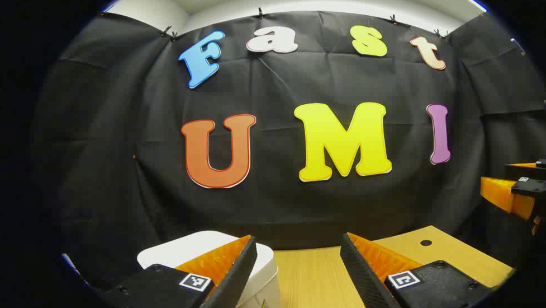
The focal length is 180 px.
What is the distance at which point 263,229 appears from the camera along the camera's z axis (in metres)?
0.575

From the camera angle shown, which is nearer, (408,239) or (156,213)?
(408,239)

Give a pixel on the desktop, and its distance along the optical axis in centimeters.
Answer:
(314,288), 36.5 centimeters

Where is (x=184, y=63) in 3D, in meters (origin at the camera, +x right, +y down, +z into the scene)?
(-0.451, -0.502, 0.694)

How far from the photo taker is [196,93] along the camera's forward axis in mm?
658

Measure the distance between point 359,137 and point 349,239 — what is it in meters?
0.514

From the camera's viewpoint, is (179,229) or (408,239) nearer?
(408,239)

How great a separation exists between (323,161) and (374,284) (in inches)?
20.63

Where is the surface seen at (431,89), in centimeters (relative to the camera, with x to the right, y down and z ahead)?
(67.8, -35.1, 51.0)

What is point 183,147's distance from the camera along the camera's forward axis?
0.640 metres

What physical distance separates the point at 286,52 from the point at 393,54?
492 mm

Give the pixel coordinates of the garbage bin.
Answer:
(257,299)

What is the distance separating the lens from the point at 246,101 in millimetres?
622

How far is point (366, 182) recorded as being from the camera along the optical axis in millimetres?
537

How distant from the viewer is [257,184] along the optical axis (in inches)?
23.14

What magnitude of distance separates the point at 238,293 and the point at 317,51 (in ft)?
2.638

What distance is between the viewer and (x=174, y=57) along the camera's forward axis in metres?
0.701

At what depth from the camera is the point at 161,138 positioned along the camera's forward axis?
0.653 metres
